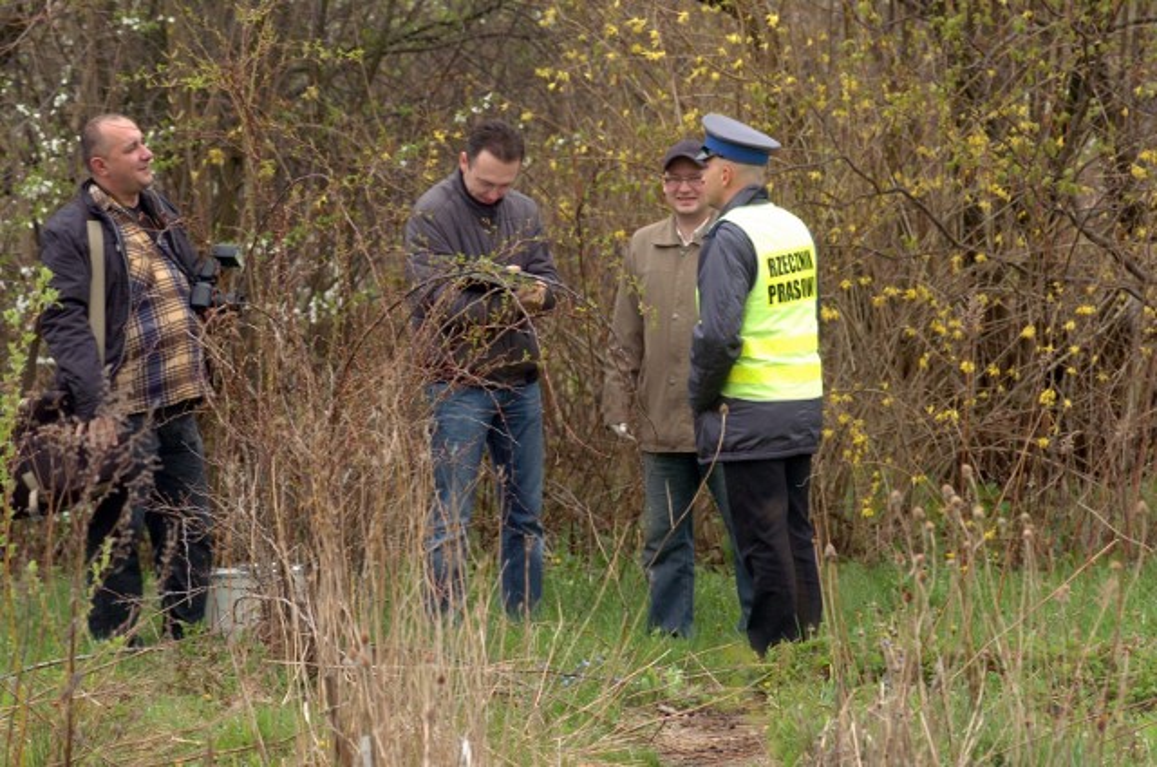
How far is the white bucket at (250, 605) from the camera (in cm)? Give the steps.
Endpoints: (206, 600), (307, 600)
Physical size ≈ 32.7 cm
Size in the image = 307 - 206 = 101 px
Focal length ≈ 3850 px
Distance from the camera = focal length · physical size / size in the image = 3850 · 32.7 / 101 = 1246.5 cm
